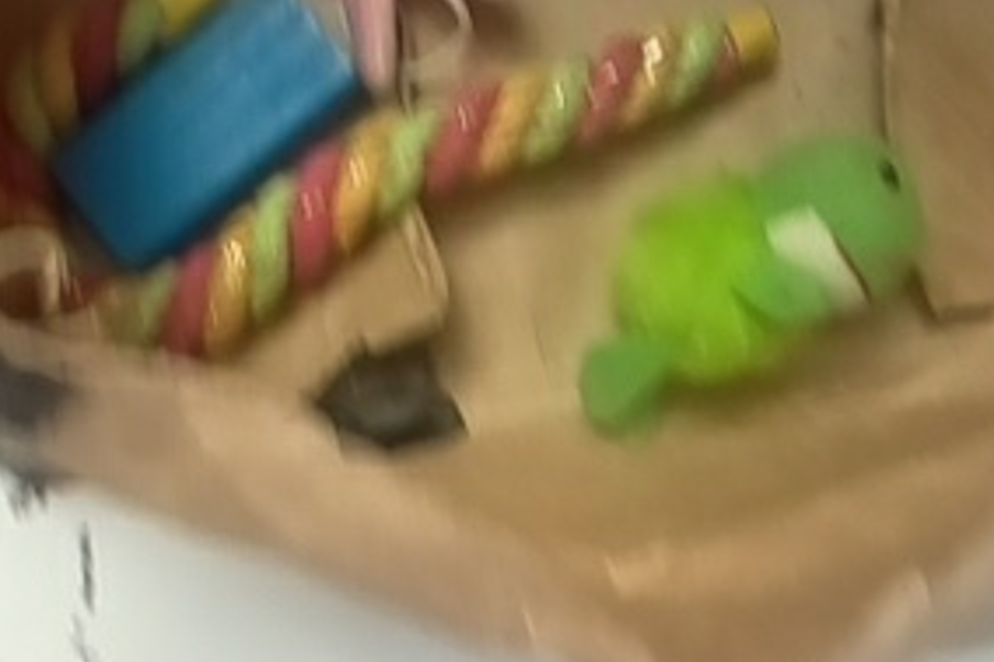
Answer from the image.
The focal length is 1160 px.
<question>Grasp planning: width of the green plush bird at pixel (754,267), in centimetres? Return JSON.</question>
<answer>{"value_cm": 3.6}</answer>
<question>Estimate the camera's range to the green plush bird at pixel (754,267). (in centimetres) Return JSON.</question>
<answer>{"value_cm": 20.8}</answer>
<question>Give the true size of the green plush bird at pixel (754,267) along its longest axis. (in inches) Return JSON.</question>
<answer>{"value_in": 2.4}</answer>
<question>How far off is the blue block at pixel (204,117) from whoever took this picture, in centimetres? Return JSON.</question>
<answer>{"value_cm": 22.4}</answer>
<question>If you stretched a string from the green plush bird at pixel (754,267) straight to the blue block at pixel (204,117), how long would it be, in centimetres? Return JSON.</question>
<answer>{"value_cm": 10.8}</answer>
